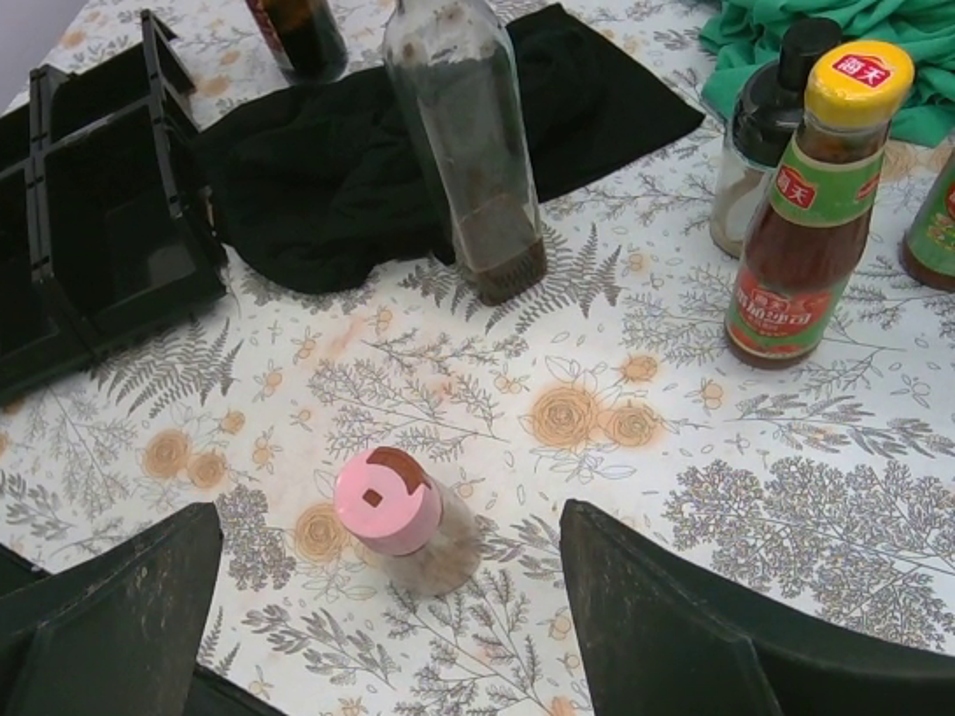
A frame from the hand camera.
**For the yellow lid, what's the left/right correction for the gripper?**
17.0 cm right

**For the pink-lidded shaker, what's the left/right correction for the gripper?**
0.3 cm right

**Along the approach axis, how far is the pink-lidded shaker ahead of the jaws?**
9.7 cm

**Please estimate how far the yellow lid lies ahead of the gripper tips along its pointing axis.**
17.5 cm

